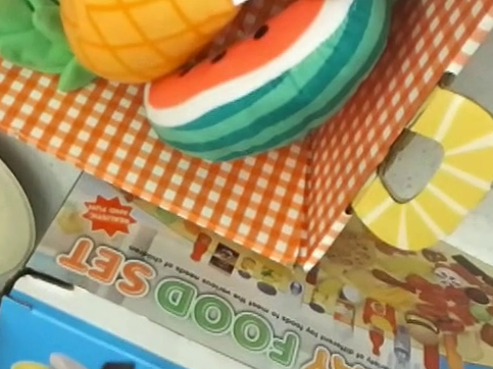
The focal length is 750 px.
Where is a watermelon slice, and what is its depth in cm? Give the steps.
Position in the image: (232, 108)
Edge pixels: (167, 143), (387, 19)
Apparent size = sqrt((387 - 167)^2 + (143 - 19)^2) = 253 px
Real size: about 11.3 cm
Distance = focal length * real size / apparent size = 750 * 11.3 / 253 = 33.5 cm
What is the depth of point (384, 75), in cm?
33.8
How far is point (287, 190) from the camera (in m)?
0.399
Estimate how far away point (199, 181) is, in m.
0.389
